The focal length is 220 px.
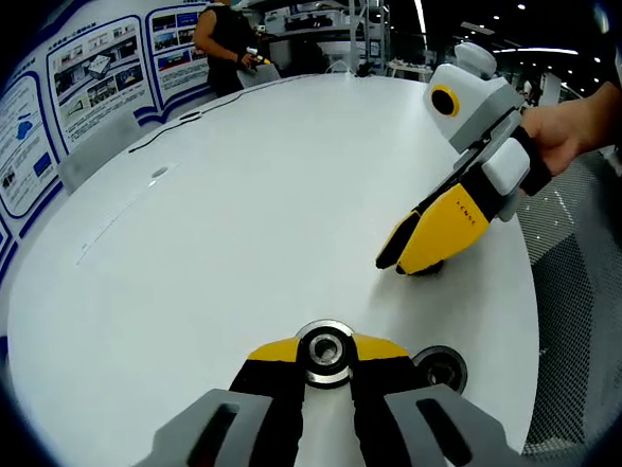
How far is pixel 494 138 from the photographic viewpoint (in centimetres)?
9.8

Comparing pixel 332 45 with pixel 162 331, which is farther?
pixel 332 45

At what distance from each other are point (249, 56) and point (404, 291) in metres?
1.58

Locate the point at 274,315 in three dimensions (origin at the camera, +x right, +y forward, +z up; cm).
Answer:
(-2.7, 15.8, -6.0)

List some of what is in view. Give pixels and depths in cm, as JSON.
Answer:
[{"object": "loose wheel", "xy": [442, 365], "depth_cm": 10.0}, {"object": "held wheel", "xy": [326, 351], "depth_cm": 12.4}]

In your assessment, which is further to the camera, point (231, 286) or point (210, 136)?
point (210, 136)

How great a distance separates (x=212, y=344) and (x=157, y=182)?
1.118 feet

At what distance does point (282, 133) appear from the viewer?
1.351 ft

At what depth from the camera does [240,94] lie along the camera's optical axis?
92.7 centimetres

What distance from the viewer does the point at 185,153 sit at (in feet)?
1.39

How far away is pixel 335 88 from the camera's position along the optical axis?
0.79m

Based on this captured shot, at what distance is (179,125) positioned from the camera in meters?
0.66

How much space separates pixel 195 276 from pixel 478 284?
0.26m

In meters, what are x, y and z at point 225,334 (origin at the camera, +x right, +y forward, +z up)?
(-0.065, 0.148, -0.075)

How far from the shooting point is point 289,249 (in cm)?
20.2

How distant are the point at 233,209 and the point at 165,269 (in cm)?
10.5

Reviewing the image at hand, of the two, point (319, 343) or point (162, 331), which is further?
point (162, 331)

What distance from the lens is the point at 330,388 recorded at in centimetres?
11.3
